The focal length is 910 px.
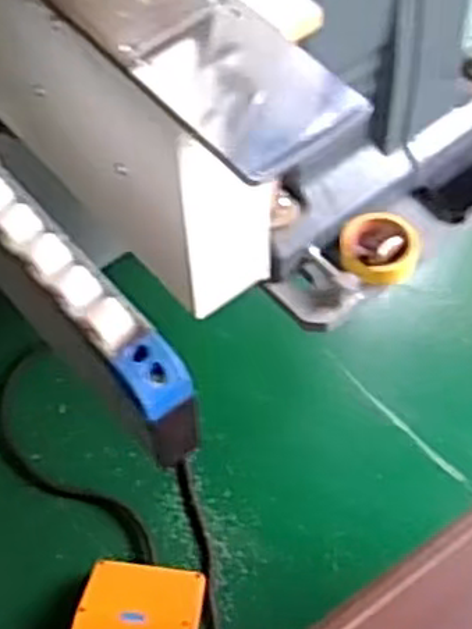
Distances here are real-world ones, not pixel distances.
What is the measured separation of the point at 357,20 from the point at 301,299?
1.057 ft

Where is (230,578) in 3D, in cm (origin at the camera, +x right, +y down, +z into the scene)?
(-1.0, 46.0, 153.7)

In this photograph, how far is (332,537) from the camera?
5.268 ft

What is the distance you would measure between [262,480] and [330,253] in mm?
607

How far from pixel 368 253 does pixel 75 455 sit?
2.442ft

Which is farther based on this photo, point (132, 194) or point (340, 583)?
point (340, 583)

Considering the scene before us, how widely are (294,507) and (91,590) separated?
41.9cm

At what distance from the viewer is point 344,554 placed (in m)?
1.588

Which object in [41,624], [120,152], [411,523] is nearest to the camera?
[120,152]

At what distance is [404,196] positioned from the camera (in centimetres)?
124.1

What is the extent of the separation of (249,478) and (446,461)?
0.386m

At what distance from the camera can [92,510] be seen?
5.195 ft

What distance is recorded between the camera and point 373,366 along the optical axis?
1.768m

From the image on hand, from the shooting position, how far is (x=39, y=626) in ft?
4.843

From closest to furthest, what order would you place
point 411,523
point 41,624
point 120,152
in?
point 120,152, point 41,624, point 411,523

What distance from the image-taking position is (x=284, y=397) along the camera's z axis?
172.5 centimetres

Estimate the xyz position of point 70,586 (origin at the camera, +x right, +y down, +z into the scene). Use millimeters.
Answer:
(-286, 467, 1514)

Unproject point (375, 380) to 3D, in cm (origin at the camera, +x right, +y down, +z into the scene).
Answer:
(27.1, 13.1, 176.3)

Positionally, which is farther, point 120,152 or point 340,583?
point 340,583

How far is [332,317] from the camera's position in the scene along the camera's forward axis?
1.133 metres

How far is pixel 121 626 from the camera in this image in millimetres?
1341

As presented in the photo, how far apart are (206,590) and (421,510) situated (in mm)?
430

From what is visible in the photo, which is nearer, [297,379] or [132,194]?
[132,194]
